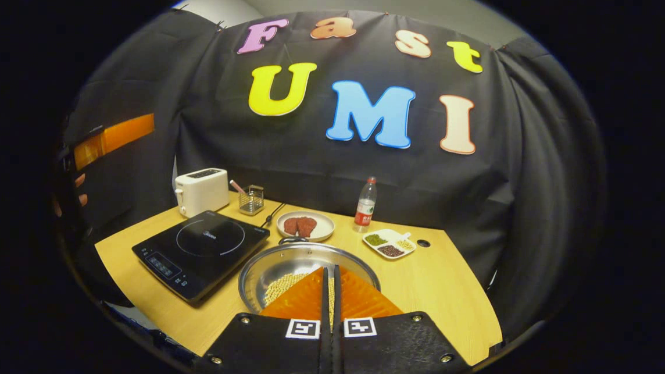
**What depth does the camera see pixel (270,279) at? (in inches)**
13.2 inches

**How far is pixel (342,225) from where the picture was taken? (in inches)**
28.0 inches

**Give me the range from the camera to pixel (456,296). (in inches)**
12.6 inches

**Is the distance from the camera to pixel (199,186) smaller than the distance from the camera to pixel (207,123)? (yes/no)**
Yes

**What is the true 3D distance from pixel (213,134) to pixel (207,123)? (in inches)**
3.4 inches

**Say which is more distant from the camera: pixel (213,134) or pixel (346,323).**
Pixel (213,134)

